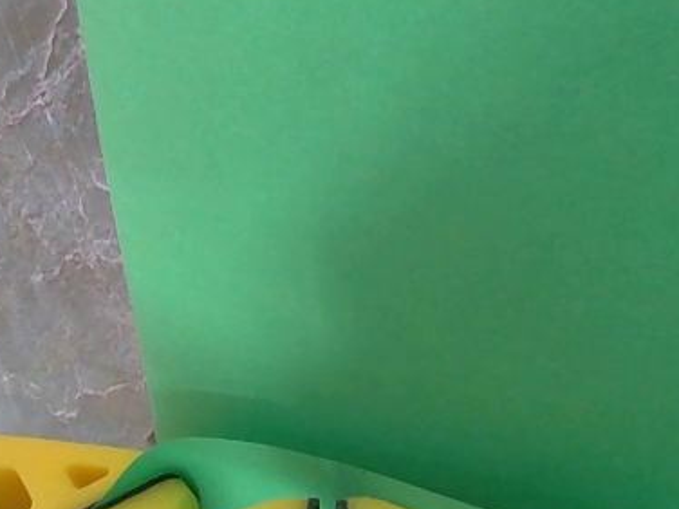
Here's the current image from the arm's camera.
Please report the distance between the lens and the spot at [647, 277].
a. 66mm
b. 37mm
a
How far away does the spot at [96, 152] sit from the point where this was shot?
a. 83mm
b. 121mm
b
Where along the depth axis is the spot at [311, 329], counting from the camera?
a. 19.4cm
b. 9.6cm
b
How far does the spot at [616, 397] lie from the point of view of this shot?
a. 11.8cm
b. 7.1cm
b
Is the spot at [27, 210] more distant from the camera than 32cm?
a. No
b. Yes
a
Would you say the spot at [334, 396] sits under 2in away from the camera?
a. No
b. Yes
a
